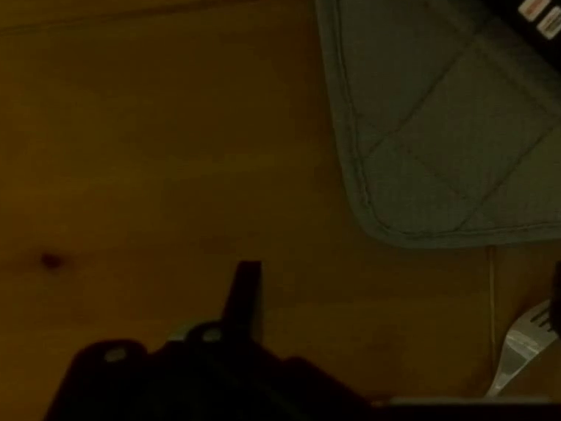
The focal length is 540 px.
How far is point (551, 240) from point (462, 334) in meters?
0.066

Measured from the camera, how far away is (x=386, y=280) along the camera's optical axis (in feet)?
0.898

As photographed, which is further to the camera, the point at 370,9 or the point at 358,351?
the point at 358,351

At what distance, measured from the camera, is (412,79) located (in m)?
0.235

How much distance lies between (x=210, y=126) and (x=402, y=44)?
0.096 m

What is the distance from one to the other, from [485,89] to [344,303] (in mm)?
126

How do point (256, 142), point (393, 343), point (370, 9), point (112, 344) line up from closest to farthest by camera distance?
point (112, 344)
point (370, 9)
point (256, 142)
point (393, 343)

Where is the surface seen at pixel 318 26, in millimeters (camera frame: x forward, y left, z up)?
(233, -17, 80)

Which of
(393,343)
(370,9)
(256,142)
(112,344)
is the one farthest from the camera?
(393,343)

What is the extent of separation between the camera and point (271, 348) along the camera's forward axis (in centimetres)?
29.4

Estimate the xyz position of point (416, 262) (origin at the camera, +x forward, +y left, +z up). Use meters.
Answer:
(0.269, -0.069, -0.026)

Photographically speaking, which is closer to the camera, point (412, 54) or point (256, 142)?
point (412, 54)

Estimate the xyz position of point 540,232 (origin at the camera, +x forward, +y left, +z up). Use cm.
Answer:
(24.7, -12.2, -1.1)

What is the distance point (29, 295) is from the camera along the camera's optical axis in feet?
0.990

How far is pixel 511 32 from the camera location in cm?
22.3

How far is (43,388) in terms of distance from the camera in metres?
0.321

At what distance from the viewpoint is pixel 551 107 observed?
0.754 ft

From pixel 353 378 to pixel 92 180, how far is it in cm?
17.3

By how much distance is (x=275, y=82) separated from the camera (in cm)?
24.8

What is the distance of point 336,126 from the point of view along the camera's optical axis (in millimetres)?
246

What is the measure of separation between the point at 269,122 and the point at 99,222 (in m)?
0.103

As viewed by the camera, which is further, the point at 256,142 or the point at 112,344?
the point at 256,142

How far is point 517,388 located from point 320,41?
21.0cm
